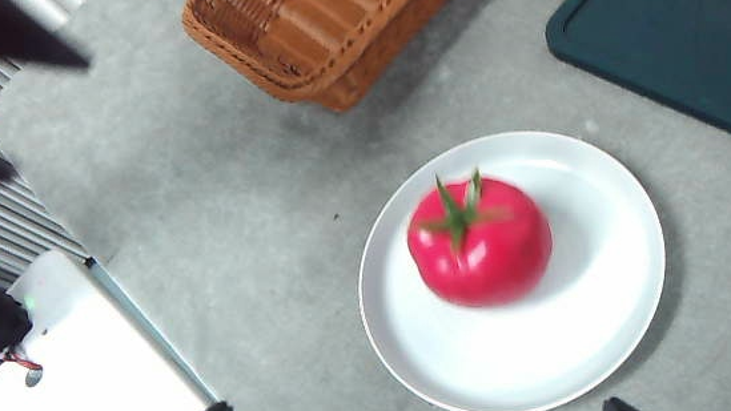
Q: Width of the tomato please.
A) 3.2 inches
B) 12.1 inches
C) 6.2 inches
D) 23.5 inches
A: A
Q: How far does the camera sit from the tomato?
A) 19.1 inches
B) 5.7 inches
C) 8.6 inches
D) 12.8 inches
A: D
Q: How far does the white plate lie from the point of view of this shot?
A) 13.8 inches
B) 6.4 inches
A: A
